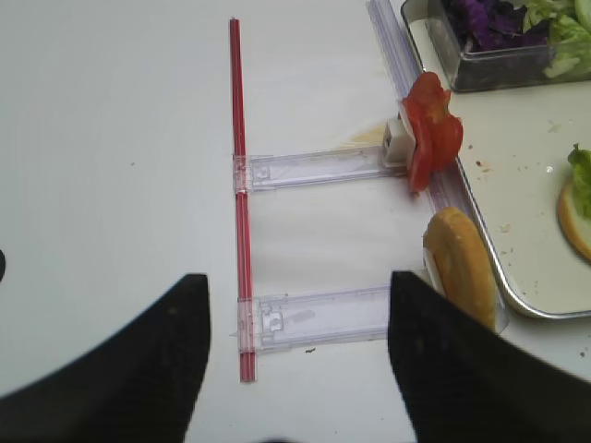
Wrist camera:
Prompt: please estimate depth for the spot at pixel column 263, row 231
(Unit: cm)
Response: 34.1 cm

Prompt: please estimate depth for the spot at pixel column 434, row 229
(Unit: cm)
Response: 27.2 cm

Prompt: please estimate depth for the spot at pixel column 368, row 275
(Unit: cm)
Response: 32.2 cm

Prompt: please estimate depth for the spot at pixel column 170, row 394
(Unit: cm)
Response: 8.5 cm

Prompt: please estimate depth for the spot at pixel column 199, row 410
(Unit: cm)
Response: 26.8 cm

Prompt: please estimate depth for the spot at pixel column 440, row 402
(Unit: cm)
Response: 8.7 cm

